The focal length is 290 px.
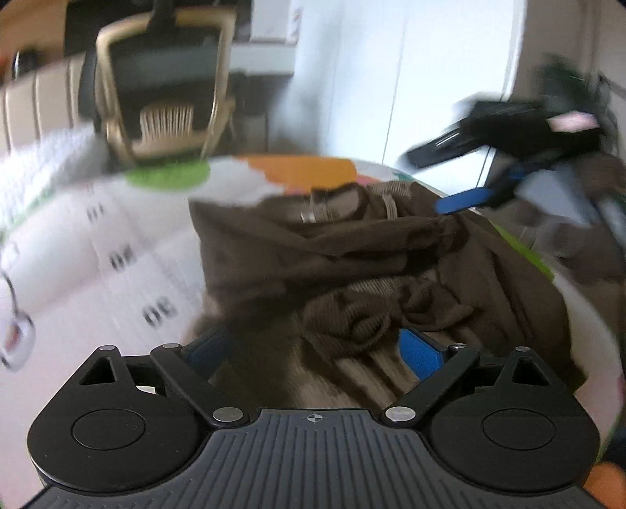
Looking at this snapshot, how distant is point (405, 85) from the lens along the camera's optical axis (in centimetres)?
76.3

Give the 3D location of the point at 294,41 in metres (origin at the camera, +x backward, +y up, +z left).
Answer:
(-1.212, 1.111, 0.103)

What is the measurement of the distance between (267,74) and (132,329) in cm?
144.9

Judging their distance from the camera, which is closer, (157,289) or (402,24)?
(157,289)

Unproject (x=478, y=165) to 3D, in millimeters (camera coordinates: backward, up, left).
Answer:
(-643, 239, -417)

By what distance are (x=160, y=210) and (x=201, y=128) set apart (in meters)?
0.743

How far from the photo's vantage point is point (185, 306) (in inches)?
10.15

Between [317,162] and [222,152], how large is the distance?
0.692 meters

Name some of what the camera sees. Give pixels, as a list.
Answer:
- dark brown corduroy garment [352, 251]

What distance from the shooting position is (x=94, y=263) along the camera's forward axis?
0.272 meters

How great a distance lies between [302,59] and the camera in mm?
1212

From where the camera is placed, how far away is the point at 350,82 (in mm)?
981

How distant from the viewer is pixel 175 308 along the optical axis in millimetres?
255

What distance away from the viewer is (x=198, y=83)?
837 mm

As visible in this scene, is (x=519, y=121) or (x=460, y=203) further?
(x=460, y=203)

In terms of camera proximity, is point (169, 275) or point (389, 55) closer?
point (169, 275)

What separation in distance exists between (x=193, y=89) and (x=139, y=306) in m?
0.909

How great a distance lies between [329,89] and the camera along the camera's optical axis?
110.8 cm
